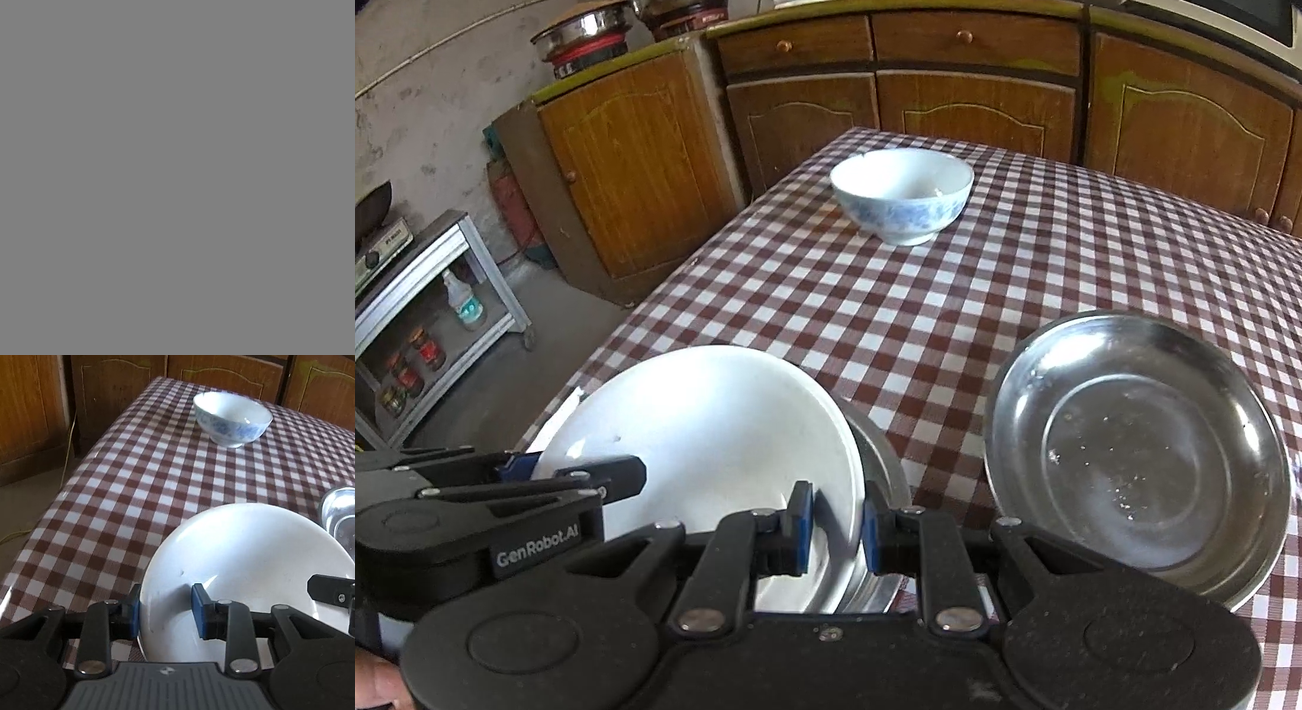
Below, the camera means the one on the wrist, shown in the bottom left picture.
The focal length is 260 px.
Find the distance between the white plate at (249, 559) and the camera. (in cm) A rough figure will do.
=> 18
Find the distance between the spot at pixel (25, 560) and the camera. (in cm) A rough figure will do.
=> 22
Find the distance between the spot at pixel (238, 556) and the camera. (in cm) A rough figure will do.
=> 18
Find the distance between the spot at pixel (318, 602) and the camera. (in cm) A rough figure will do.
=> 16
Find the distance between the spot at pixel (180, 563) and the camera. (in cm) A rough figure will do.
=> 16
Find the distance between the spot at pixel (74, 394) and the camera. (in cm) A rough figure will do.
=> 87
